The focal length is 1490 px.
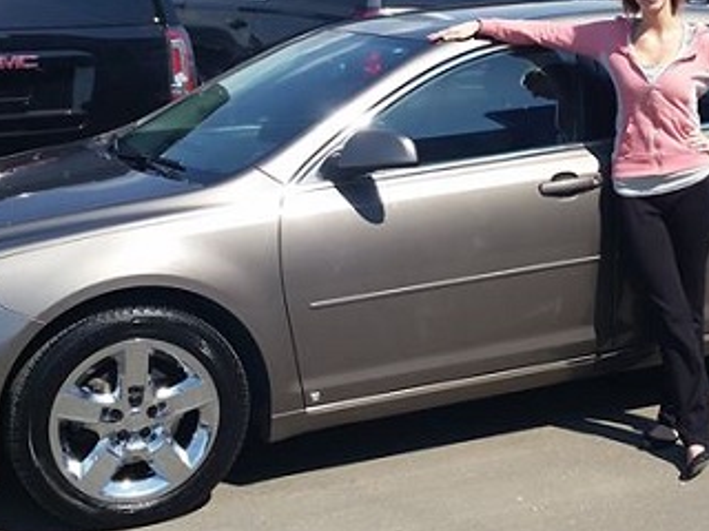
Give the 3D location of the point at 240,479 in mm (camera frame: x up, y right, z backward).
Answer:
(-684, -365, -4864)

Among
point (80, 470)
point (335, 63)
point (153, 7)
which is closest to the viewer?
point (80, 470)

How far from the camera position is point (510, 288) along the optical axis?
191 inches

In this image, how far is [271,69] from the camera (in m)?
5.50

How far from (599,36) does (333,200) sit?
1093 mm

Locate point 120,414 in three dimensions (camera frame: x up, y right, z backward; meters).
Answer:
(-0.43, -0.68, -4.41)

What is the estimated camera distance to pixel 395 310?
4701 mm

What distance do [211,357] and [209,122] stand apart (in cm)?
111

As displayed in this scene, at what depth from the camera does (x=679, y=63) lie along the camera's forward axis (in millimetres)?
4789

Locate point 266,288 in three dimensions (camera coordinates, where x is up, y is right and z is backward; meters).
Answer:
(-0.07, -0.26, -4.52)

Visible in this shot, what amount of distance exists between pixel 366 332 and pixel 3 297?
3.68ft

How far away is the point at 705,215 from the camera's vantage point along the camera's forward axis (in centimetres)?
483

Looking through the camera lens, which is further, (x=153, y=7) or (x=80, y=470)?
(x=153, y=7)

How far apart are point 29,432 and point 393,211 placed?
4.18ft

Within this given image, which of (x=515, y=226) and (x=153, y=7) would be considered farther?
(x=153, y=7)

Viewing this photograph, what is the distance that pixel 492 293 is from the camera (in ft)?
15.8

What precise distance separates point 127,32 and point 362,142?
8.45 ft

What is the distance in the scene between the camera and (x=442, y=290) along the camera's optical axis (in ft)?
15.6

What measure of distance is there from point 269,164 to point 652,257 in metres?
1.28

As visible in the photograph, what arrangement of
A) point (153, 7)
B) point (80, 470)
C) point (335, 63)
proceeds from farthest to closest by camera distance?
point (153, 7) > point (335, 63) > point (80, 470)

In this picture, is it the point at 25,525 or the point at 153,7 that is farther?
the point at 153,7

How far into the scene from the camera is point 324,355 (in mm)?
4640

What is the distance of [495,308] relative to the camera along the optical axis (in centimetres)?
484
